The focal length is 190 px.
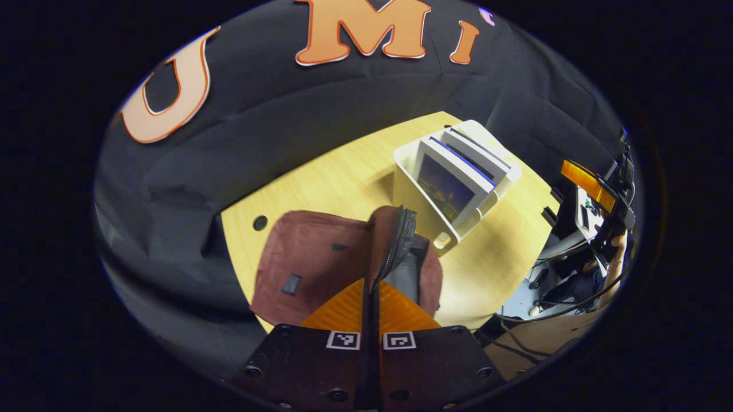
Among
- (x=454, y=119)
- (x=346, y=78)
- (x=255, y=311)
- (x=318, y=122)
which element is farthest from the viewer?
(x=454, y=119)

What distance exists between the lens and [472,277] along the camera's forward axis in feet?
1.240

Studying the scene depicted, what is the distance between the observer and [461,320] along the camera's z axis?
324mm

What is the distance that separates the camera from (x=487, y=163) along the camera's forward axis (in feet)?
0.936

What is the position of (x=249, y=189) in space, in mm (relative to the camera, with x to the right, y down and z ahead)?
(-372, -73, 502)

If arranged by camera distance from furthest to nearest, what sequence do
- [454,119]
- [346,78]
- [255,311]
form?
[454,119] > [346,78] > [255,311]

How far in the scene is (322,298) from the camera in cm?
28.8

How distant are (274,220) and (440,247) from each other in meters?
0.463

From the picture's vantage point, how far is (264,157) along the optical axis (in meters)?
0.429

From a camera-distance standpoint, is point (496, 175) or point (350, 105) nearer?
point (496, 175)

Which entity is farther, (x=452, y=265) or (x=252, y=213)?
(x=252, y=213)

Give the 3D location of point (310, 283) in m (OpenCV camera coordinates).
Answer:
(-0.102, 0.157, 0.307)

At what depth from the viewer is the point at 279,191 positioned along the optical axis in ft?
1.779

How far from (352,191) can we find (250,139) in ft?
1.076

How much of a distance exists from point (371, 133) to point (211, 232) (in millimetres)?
714

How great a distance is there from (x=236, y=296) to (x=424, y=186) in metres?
0.703

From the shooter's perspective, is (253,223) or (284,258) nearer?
(284,258)

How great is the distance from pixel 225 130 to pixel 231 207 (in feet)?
1.147

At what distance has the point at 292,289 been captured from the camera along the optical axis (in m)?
0.293

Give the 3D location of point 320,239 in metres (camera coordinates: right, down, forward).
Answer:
(-0.089, 0.067, 0.350)

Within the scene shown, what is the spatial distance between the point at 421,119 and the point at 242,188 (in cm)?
79.1

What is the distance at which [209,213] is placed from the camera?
0.442m

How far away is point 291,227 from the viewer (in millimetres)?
350
